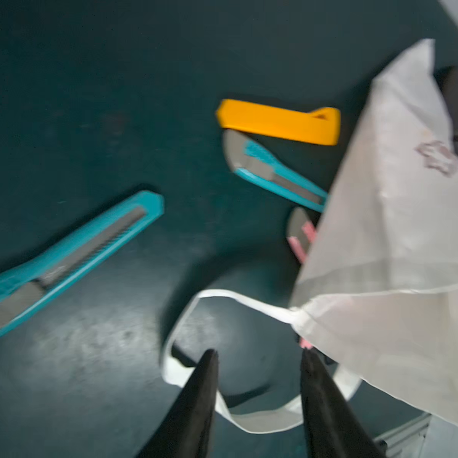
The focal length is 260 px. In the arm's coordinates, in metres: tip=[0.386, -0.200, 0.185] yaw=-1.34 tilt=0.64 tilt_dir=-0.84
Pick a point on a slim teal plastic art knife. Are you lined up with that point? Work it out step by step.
Slim teal plastic art knife: at (16, 293)
Going straight down, the gripper lands at: (162, 254)
Error right in the image ≈ -0.100 m
Error up in the image ≈ -0.010 m
Image right, in the arm's axes = (cos(yaw), sin(yaw)) = (cos(-1.34), sin(-1.34)) = (0.229, -0.973)
Image up, in the arm's axes = (-sin(yaw), cos(yaw)) = (0.973, 0.229)
Move = error right × image right + error up × image up = -0.100 × (0.229, -0.973) + (-0.010) × (0.973, 0.229) = (-0.033, 0.095) m
Goal = tip + move = (0.386, -0.200) + (-0.033, 0.095) = (0.353, -0.105) m
Length of the move = √((-0.033)² + 0.095²) = 0.101 m
Lined up (within 0.02 m)? 0.101 ≥ 0.02, so no
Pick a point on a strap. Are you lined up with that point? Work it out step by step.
Strap: at (263, 422)
Going straight down, the gripper lands at: (162, 254)
Error right in the image ≈ 0.095 m
Error up in the image ≈ -0.204 m
Image right, in the arm's axes = (cos(yaw), sin(yaw)) = (cos(-1.34), sin(-1.34)) = (0.229, -0.973)
Image up, in the arm's axes = (-sin(yaw), cos(yaw)) = (0.973, 0.229)
Move = error right × image right + error up × image up = 0.095 × (0.229, -0.973) + (-0.204) × (0.973, 0.229) = (-0.177, -0.139) m
Goal = tip + move = (0.386, -0.200) + (-0.177, -0.139) = (0.209, -0.339) m
Length of the move = √((-0.177)² + (-0.139)²) = 0.225 m
Lined up (within 0.02 m)? 0.225 ≥ 0.02, so no
